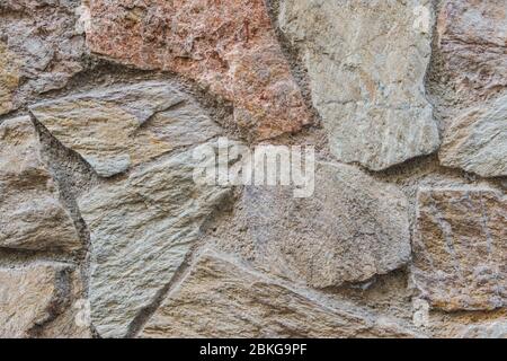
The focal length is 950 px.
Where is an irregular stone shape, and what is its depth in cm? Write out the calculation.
Position in the image: (257, 308)
Edge pixels: (167, 299), (419, 335)
Size in pixels = √((419 - 167)² + (335 - 299)²) = 255 px
Actual size ≈ 35.0 cm
Distance = focal length × actual size / size in pixels = 950 × 35.0 / 255 = 130.4 cm
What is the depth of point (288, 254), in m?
1.306
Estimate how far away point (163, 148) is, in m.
1.327
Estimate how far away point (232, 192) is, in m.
1.322
